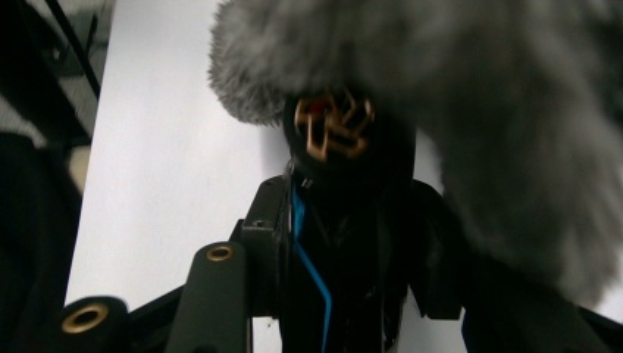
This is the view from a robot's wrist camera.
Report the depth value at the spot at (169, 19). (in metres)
It's roughly 0.230 m from the lens.

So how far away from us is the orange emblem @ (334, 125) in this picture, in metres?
Roughly 0.070 m.

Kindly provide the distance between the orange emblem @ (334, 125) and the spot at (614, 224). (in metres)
My estimate is 0.055 m.

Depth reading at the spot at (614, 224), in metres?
About 0.057 m.

